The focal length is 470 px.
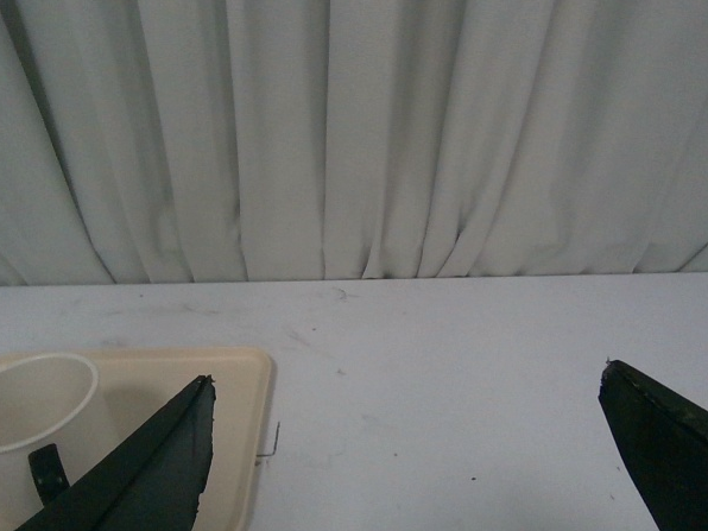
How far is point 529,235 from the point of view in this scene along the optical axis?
0.600 m

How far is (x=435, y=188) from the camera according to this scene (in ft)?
1.803

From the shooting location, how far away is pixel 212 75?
475 millimetres

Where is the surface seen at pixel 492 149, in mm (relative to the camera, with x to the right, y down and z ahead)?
(152, -128, 522)

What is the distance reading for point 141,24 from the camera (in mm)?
439

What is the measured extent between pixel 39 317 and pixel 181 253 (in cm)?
18.4

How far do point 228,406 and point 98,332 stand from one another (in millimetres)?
214

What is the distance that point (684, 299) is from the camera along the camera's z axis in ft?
1.955

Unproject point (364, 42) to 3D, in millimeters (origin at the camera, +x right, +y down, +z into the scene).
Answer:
(10, -214, 454)

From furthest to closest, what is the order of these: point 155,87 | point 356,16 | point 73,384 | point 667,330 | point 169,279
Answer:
point 169,279, point 667,330, point 155,87, point 356,16, point 73,384

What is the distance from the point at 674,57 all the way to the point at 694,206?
0.198 m

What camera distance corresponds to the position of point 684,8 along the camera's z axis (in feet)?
1.490

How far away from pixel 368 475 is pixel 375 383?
107 mm

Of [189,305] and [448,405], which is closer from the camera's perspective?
[448,405]

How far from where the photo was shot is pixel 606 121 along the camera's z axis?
1.694ft

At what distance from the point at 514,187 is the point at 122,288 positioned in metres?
0.517

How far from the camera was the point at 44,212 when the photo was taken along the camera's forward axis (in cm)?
55.3

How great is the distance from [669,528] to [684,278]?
684 mm

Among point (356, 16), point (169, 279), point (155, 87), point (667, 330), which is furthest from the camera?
point (169, 279)

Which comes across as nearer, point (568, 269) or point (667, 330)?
point (667, 330)

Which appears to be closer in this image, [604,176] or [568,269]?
[604,176]

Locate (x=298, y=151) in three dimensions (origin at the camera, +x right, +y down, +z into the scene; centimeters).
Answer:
(-6.1, -12.5, 52.2)

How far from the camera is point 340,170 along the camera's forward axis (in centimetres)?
53.1
